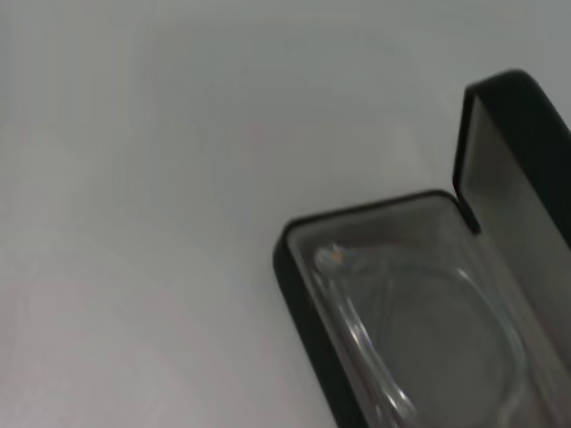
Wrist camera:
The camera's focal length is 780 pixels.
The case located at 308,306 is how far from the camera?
The camera is 20.5 cm from the case located at 308,306.

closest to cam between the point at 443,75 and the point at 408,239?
The point at 408,239.

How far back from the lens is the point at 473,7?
Looks like 30.1 cm.

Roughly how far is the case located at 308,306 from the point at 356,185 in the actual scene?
They're about 5.1 cm apart.

